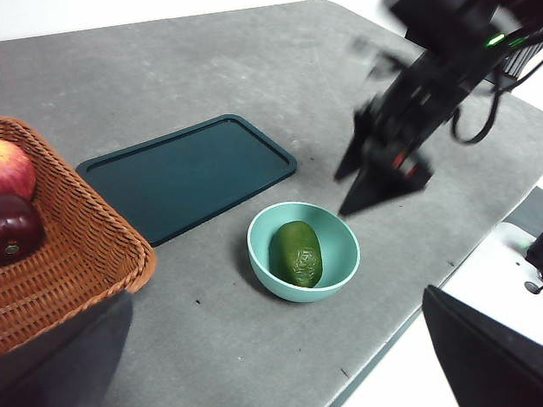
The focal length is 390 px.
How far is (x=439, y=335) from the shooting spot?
10.9cm

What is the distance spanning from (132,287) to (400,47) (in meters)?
0.94

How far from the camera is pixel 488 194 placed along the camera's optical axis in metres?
0.62

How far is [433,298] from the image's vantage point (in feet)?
0.37

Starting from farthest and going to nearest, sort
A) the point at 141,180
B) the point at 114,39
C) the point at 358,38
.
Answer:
1. the point at 358,38
2. the point at 114,39
3. the point at 141,180

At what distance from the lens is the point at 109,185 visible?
1.623 feet

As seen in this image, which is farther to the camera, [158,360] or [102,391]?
[158,360]

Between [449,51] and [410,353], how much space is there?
296 mm

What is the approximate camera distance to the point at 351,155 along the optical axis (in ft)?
1.55

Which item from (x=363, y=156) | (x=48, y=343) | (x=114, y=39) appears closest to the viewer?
(x=48, y=343)

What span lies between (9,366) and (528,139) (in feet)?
2.99

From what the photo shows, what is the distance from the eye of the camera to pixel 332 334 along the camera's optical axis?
15.84 inches

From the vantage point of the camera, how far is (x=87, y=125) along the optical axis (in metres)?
0.57

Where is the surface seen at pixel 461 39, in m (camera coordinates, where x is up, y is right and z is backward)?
(0.139, 0.160, -0.331)

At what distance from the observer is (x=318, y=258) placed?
420 mm

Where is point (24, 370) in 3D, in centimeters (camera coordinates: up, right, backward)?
(-3.3, -4.9, -7.9)

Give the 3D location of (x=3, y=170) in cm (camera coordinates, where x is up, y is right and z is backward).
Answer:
(3.3, -26.2, -39.1)

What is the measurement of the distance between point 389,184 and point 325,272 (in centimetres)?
11.9

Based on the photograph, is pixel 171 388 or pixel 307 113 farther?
pixel 307 113

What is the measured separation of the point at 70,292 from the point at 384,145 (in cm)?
34.2

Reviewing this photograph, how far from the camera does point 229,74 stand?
0.76m

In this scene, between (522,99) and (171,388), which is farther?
(522,99)

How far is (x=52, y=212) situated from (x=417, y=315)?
417 millimetres
